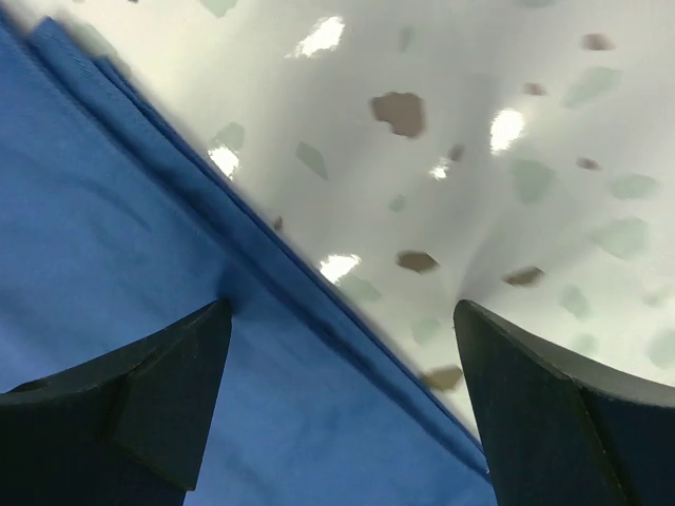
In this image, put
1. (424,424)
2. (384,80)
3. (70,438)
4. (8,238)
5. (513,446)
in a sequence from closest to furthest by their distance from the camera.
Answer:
(70,438), (513,446), (384,80), (8,238), (424,424)

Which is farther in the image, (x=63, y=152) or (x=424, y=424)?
(x=424, y=424)

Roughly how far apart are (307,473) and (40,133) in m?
0.179

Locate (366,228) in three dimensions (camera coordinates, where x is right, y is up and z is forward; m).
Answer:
(0.007, 0.011, 0.144)

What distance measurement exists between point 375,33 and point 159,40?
61 millimetres

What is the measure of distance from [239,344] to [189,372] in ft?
0.183

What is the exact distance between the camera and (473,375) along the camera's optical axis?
0.130 m

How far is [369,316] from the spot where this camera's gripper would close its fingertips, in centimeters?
1.8

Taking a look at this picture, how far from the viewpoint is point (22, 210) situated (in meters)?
0.138

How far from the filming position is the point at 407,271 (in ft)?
0.497

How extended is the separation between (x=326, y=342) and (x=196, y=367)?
0.193ft

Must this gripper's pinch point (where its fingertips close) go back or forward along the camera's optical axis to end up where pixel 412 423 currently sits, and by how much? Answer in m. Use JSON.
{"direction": "forward", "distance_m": 0.035}

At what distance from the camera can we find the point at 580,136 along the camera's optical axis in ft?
0.410

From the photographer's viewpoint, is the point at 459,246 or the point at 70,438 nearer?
the point at 70,438

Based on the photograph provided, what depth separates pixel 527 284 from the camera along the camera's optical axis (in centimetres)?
15.2

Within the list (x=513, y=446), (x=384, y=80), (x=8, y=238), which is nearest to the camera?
(x=513, y=446)

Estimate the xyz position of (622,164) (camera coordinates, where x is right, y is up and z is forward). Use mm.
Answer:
(87, 30, 129)

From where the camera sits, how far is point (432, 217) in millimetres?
140

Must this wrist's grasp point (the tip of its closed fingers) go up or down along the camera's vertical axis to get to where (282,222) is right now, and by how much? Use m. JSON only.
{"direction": "up", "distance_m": 0.030}

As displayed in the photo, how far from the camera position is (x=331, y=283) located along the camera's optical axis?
15.5 cm

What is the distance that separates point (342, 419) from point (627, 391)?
0.443ft

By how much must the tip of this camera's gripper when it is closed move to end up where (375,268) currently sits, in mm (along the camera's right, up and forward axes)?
(12, 15, 2)

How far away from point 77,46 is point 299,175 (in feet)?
0.234

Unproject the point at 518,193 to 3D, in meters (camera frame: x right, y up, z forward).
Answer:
(0.056, 0.022, 0.135)

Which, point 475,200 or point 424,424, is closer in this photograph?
point 475,200

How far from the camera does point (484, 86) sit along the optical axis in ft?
0.390

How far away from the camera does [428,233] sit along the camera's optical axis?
5.65 inches
